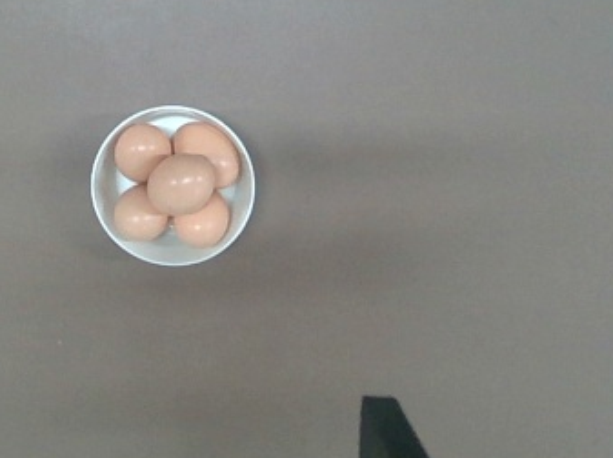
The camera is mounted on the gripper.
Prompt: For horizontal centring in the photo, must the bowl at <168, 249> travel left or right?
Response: right

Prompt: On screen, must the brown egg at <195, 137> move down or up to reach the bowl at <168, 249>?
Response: down

